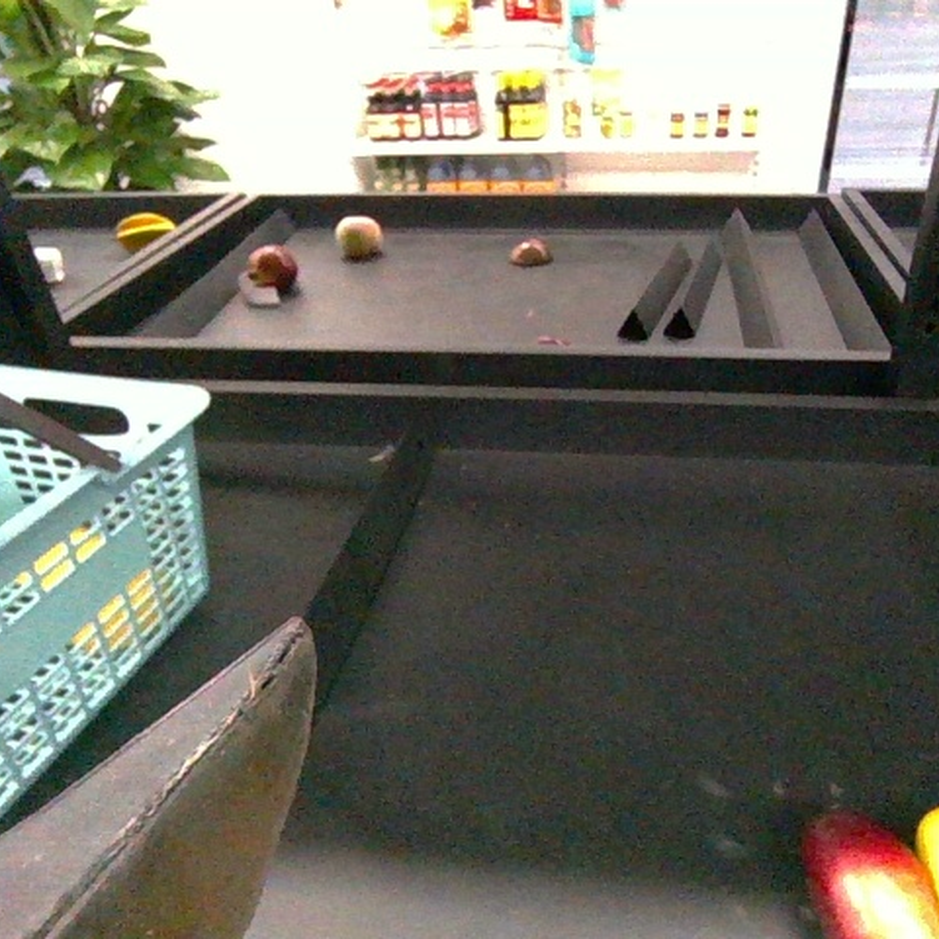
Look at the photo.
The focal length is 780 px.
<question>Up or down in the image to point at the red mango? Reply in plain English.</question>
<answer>To line up on the red mango, the camera view shows the gripper should go down.</answer>
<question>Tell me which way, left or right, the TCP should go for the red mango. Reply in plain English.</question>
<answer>The red mango lies to the gripper's right.</answer>
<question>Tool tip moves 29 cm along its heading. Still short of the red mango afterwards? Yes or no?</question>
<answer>No.</answer>
